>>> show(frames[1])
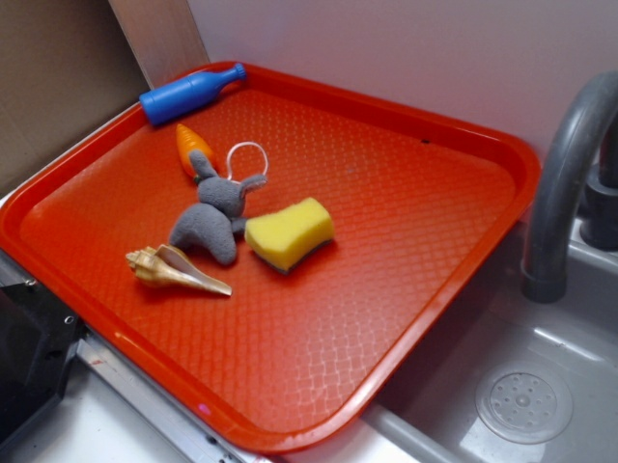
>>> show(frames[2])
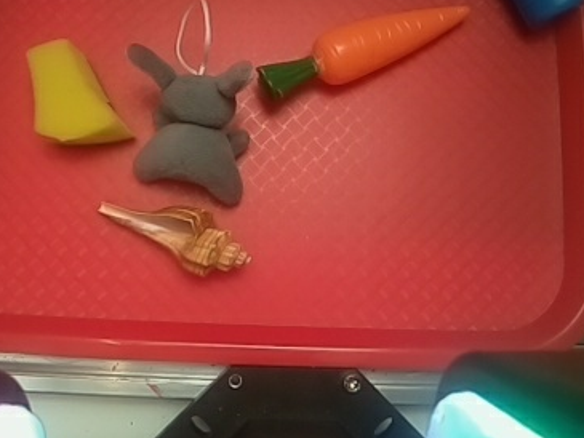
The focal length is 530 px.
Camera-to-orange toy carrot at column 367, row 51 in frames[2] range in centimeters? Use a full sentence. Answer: The distance between the lens and the orange toy carrot at column 367, row 51 in frames[2] is 28.9 centimeters.
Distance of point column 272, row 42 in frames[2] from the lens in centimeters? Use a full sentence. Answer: Relative to the camera, point column 272, row 42 in frames[2] sits at a depth of 30.2 centimeters.
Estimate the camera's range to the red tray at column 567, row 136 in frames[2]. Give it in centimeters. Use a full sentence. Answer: The camera sees the red tray at column 567, row 136 in frames[2] at a depth of 31.7 centimeters.
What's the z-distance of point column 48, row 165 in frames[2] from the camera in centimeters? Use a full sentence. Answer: In camera coordinates, point column 48, row 165 in frames[2] has a depth of 28.2 centimeters.
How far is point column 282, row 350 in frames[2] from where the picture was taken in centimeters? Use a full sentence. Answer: From where the picture was taken, point column 282, row 350 in frames[2] is about 27.4 centimeters away.
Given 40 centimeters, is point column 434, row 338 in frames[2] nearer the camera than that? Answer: Yes
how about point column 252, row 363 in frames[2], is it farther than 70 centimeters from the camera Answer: No
